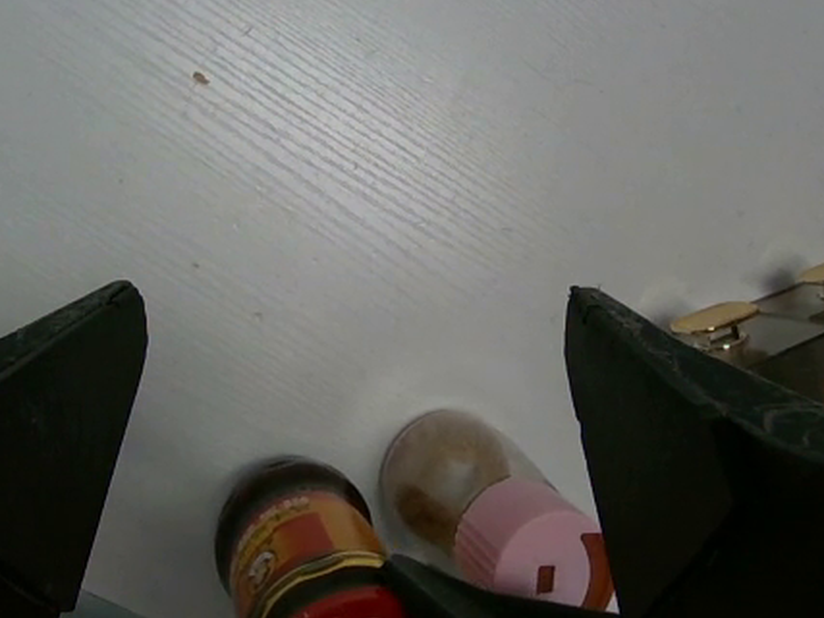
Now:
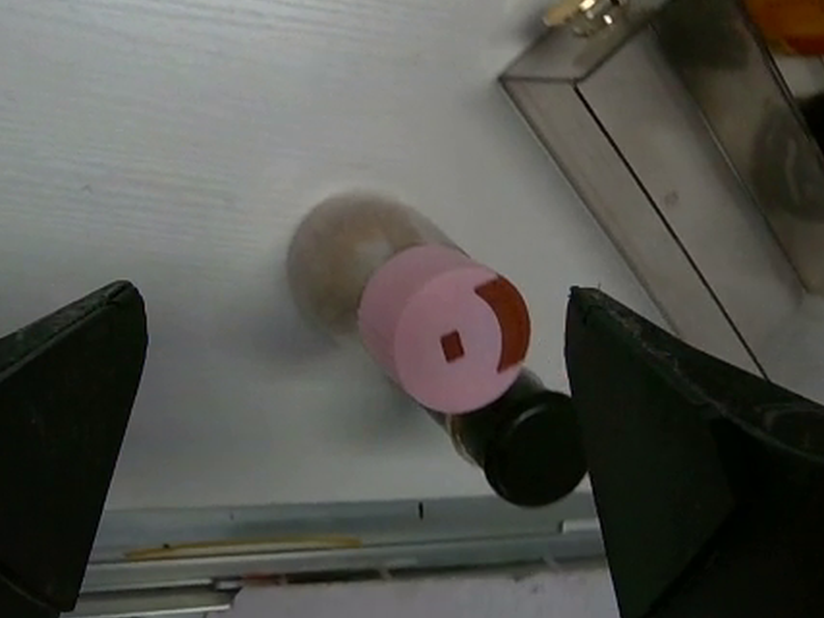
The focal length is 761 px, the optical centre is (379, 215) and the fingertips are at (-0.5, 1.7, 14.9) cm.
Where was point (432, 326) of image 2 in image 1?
[535, 555]
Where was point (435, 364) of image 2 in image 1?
[527, 590]
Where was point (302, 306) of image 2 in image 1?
[385, 494]
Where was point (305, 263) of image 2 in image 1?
[403, 456]
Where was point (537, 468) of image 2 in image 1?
out of view
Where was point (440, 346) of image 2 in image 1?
[536, 576]
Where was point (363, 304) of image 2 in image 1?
[467, 512]
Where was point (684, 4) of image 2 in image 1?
[791, 359]
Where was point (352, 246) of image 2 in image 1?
[447, 457]
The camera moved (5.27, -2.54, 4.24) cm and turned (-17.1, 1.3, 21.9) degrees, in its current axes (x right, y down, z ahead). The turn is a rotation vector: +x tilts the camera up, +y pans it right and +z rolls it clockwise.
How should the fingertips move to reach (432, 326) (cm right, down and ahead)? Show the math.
In image 1: (535, 555)
Lens distortion: small
With the camera's turn undone = (535, 555) rotated by (17.1, -1.3, -21.9) degrees = (573, 241)
Shift in x = 573 - 432 = 141 px
Pixels from centre = 573 - 379 = 194 px
Depth = (focal length · move right - pixels from centre · move ahead) / shift = (761 · 5.27 - 194 · 4.24) / 141 = (4010.47 - 822.56) / 141 = 3187.91 / 141 = 22.6 cm
Right of the camera = (x - centre x) · depth / focal length = (432 - 379) · 22.6 / 761 = 1.6 cm
Down from the camera = (y - centre y) · depth / focal length = (326 - 215) · 22.6 / 761 = 3.3 cm
Offset = (right, down, depth) - fingertips = (1.6, 3.3, 22.6) - (-0.5, 1.7, 14.9) = (2.1, 1.6, 7.7) cm
Is that point where the fingertips would close? no
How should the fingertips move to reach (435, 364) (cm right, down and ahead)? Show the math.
In image 1: (527, 590)
Lens distortion: small
With the camera's turn undone = (527, 590) rotated by (17.1, -1.3, -21.9) degrees = (575, 272)
Shift in x = 575 - 435 = 140 px
Pixels from centre = 575 - 379 = 196 px
Depth = (focal length · move right - pixels from centre · move ahead) / shift = (761 · 5.27 - 196 · 4.24) / 140 = (4010.47 - 831.04) / 140 = 3179.43 / 140 = 22.7 cm
Right of the camera = (x - centre x) · depth / focal length = (435 - 379) · 22.7 / 761 = 1.7 cm
Down from the camera = (y - centre y) · depth / focal length = (364 - 215) · 22.7 / 761 = 4.4 cm
Offset = (right, down, depth) - fingertips = (1.7, 4.4, 22.7) - (-0.5, 1.7, 14.9) = (2.2, 2.7, 7.8) cm
Is that point where the fingertips would close? no
